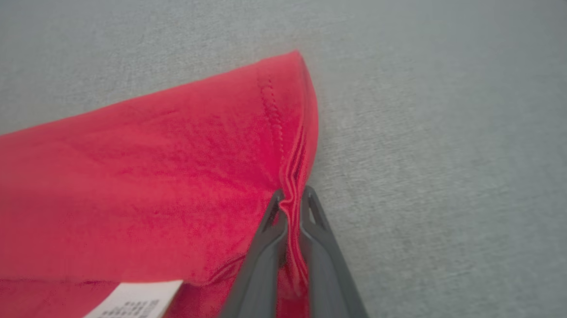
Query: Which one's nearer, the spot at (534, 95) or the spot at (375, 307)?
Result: The spot at (375, 307) is nearer the lens.
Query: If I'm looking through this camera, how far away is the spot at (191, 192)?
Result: It's 11.4 cm away.
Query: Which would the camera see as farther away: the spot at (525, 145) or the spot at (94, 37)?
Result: The spot at (94, 37) is the more distant one.
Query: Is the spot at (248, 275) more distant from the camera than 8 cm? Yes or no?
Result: No.
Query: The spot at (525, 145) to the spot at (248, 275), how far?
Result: Around 13.9 cm, point to point.
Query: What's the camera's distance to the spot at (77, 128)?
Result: Depth: 13.3 cm.
